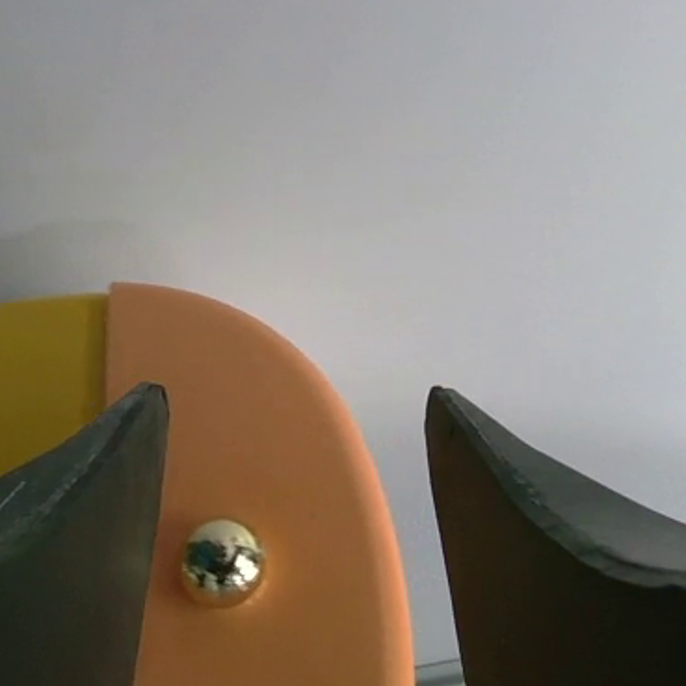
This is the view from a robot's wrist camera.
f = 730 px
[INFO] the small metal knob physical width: 18 mm
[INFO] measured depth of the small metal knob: 170 mm
